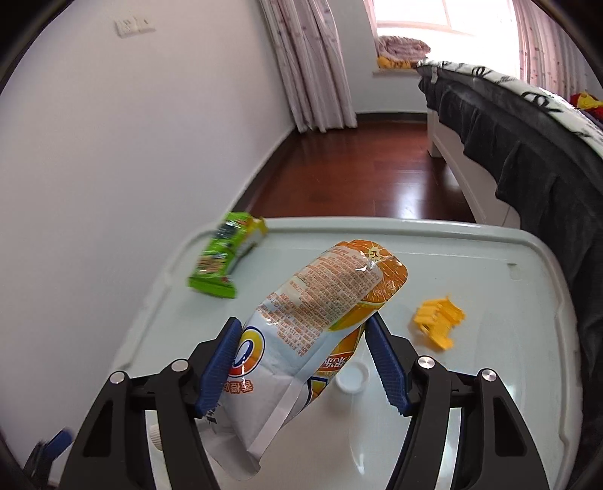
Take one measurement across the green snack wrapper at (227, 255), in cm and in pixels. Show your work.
True size ~ 13.0 cm
Edges: (208, 295), (249, 213)
Size in the image = sqrt((249 - 208)**2 + (295 - 213)**2) = 92 px
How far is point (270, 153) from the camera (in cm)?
126.4
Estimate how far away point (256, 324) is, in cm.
10.2
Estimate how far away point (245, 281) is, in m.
0.31
